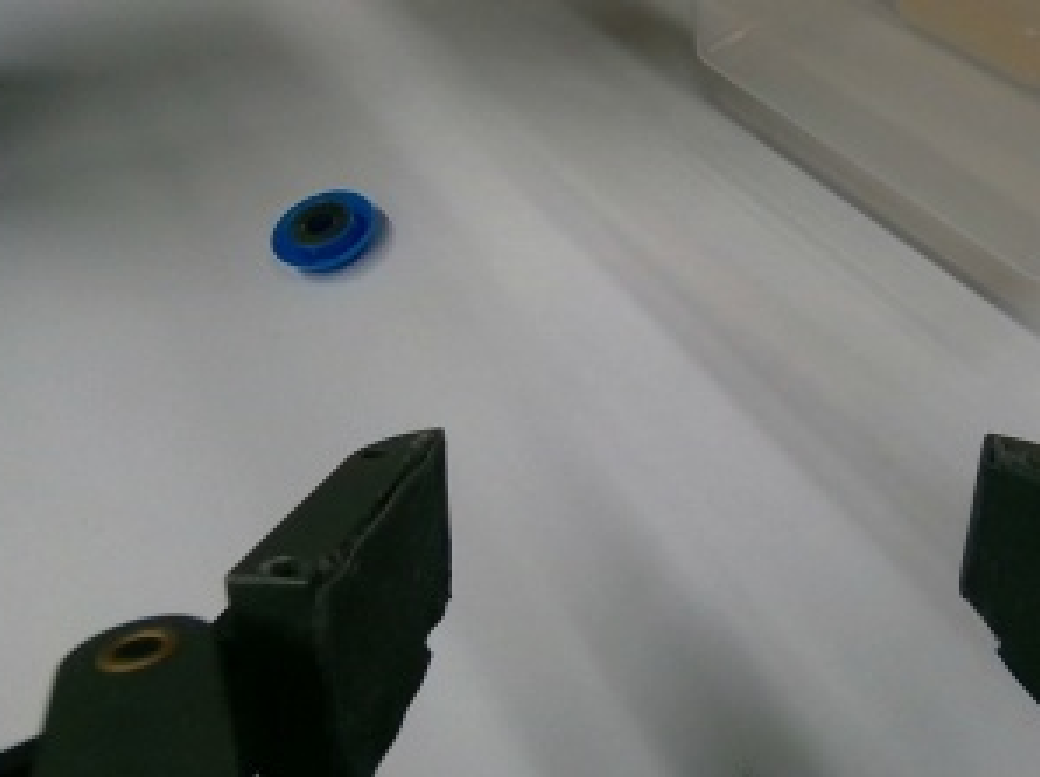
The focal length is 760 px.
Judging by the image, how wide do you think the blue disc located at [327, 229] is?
2.7 centimeters.
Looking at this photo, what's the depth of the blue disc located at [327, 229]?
21.2 centimeters.
